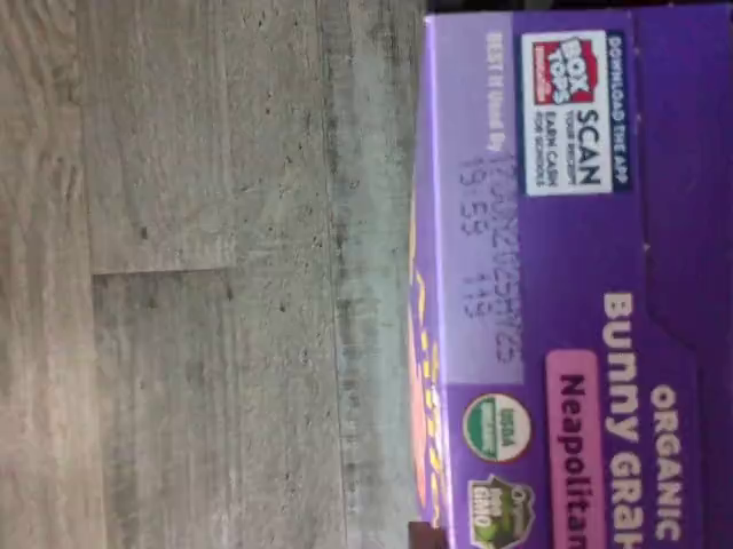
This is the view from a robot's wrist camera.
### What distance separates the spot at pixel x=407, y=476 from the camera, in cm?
42.3cm

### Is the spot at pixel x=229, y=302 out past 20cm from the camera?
yep

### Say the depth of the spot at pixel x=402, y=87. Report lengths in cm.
41.9cm

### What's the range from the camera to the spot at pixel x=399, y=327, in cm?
42.2cm

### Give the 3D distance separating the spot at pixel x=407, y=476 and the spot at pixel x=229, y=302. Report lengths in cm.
15.1cm

